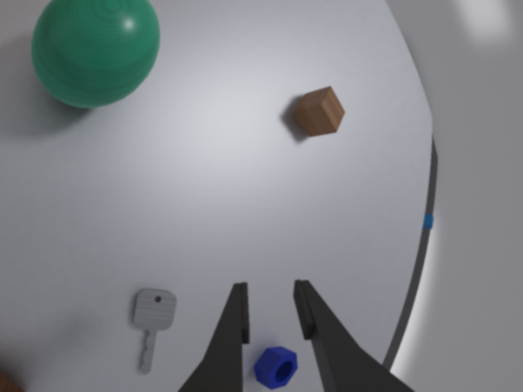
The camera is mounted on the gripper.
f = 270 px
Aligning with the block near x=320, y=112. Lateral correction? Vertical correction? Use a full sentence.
Getting the TCP in line with the block near x=320, y=112 takes 2.0 inches to the right and 2.2 inches up.

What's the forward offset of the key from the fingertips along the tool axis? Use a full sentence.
Ignoring sideways offset, the key is ahead of the fingertips along the approach axis by 1.0 inches.

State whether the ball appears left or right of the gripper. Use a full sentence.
With respect to the fingers, the ball is located on the left.

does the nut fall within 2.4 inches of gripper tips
No.

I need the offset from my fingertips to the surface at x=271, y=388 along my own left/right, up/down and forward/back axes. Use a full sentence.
From the current fingertip position, the surface at x=271, y=388 is reached by moving 0.5 inches to the right, 5.4 inches down and 1.3 inches forward.

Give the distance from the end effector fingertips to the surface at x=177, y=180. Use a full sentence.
Right now, the surface at x=177, y=180 is 3.2 inches from the gripper tips.

